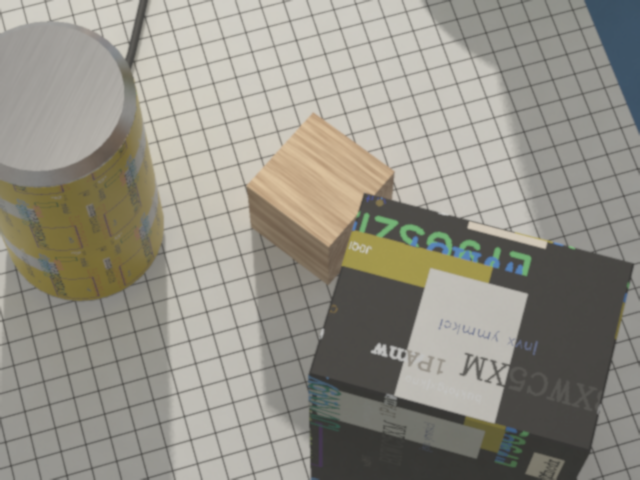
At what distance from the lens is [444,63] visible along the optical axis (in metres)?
0.745

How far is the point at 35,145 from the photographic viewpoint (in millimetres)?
594

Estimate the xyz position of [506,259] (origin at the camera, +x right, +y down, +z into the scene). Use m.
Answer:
(0.059, 0.006, 0.540)

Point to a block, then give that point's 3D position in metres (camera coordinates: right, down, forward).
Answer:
(315,195), at (-0.002, -0.018, 0.674)

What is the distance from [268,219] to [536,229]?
0.114 meters

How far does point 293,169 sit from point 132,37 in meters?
0.115

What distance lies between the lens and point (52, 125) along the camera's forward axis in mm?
597

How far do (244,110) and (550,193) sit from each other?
13.6 centimetres

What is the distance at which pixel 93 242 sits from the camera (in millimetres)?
645

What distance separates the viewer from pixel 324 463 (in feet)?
2.021

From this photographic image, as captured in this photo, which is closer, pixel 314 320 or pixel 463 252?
pixel 463 252

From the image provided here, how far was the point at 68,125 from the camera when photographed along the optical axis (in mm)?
597

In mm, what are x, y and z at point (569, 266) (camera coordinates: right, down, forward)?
(79, 8, 540)

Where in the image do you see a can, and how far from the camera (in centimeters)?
(74,164), 59.2 centimeters

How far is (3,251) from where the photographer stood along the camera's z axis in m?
0.711

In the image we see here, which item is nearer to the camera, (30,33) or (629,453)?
(30,33)

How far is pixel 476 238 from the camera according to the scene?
543 mm

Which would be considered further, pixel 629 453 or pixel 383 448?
pixel 629 453
